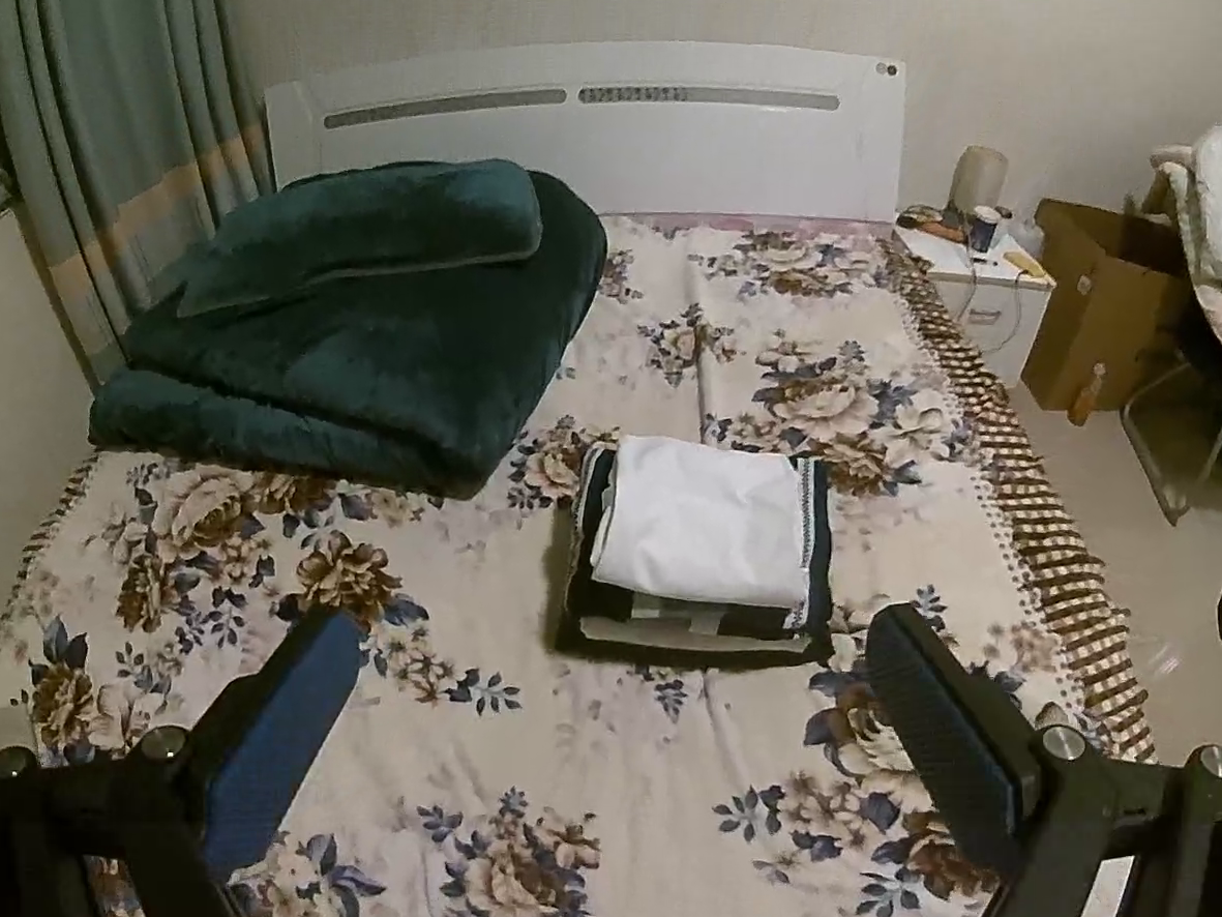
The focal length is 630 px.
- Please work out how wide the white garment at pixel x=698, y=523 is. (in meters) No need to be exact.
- 0.23 meters
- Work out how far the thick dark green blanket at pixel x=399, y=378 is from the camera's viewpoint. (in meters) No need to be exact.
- 0.87 meters
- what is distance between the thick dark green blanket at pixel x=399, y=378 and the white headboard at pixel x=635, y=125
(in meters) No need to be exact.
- 1.07 meters
